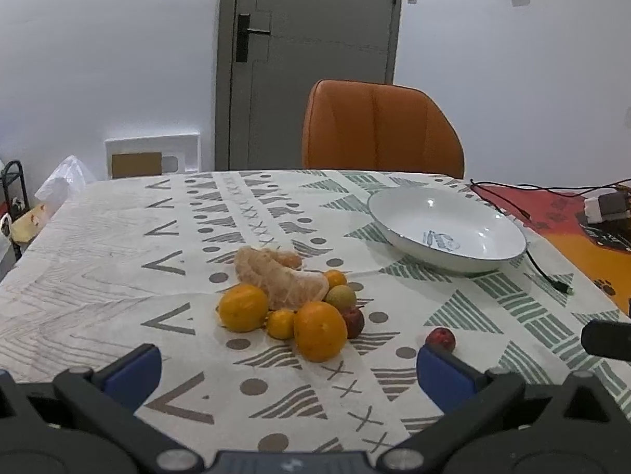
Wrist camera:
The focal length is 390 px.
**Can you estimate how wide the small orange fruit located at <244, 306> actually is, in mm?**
About 39mm

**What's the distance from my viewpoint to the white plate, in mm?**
About 501mm

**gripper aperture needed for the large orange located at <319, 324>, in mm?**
About 38mm

